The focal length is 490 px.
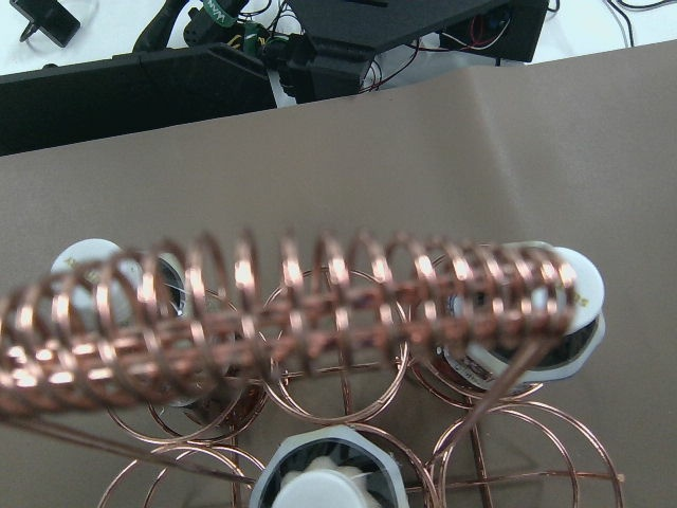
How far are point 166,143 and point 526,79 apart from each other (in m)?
0.343

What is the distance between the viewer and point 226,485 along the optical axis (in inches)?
13.80

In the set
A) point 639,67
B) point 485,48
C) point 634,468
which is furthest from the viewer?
point 485,48

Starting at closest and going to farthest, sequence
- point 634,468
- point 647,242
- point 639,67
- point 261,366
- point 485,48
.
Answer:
point 261,366 < point 634,468 < point 647,242 < point 639,67 < point 485,48

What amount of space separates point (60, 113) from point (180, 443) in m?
0.342

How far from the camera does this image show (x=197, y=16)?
542 mm

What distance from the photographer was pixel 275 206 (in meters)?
0.431

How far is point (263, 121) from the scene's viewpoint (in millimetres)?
464

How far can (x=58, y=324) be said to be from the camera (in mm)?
119

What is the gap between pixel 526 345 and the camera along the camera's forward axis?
12.3 cm

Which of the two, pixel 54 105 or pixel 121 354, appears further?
pixel 54 105

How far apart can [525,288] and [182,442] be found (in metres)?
0.279

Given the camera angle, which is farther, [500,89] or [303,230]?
[500,89]

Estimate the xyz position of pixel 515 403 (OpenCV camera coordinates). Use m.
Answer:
(0.114, 0.095, 0.318)

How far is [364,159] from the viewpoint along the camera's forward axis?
44.3cm

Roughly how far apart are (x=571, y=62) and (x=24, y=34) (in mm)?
663

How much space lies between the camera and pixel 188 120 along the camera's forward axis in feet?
1.659

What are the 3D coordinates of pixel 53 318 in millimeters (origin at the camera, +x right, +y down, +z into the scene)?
(-70, 15, 121)

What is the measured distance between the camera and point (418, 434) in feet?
1.169

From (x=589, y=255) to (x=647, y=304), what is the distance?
0.181ft

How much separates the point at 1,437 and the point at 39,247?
6.23 inches

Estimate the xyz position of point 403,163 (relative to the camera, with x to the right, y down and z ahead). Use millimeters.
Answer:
(58, -83, 438)

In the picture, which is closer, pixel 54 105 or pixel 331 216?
pixel 331 216
